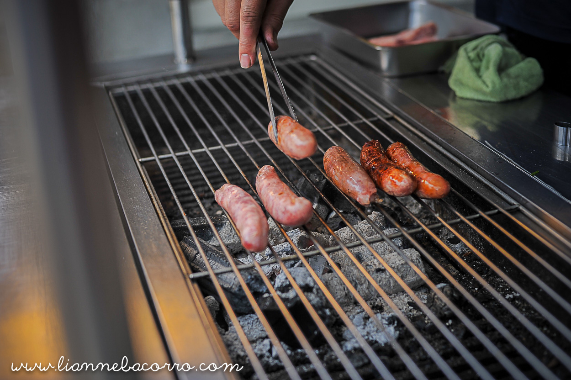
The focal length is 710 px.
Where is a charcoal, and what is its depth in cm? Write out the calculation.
Pixel: (379, 269)
Endpoints: (331, 257), (424, 271)
Apparent size = sqrt((424 - 331)^2 + (271 - 257)^2) = 94 px
Physical size: about 12.0 cm
Depth = focal length * physical size / apparent size = 710 * 12.0 / 94 = 90.6 cm
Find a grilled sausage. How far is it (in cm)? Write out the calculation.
Pixel: (245, 216)
Endpoints: (224, 183), (265, 248)
Apparent size = sqrt((265 - 224)^2 + (248 - 183)^2) = 77 px
Physical size: about 9.3 cm
Depth = focal length * physical size / apparent size = 710 * 9.3 / 77 = 85.8 cm
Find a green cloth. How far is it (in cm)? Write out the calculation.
Pixel: (493, 71)
Endpoints: (443, 66), (541, 76)
Apparent size = sqrt((541 - 443)^2 + (76 - 66)^2) = 99 px
Physical size: about 16.4 cm
Depth = focal length * physical size / apparent size = 710 * 16.4 / 99 = 117.6 cm
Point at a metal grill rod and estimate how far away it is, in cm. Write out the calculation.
Pixel: (348, 246)
Endpoints: (191, 278), (517, 207)
Apparent size = sqrt((517 - 191)^2 + (278 - 207)^2) = 334 px
Physical size: about 41.3 cm
Depth = focal length * physical size / apparent size = 710 * 41.3 / 334 = 87.8 cm
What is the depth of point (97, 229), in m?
0.403
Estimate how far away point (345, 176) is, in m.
0.926
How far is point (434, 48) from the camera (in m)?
1.256
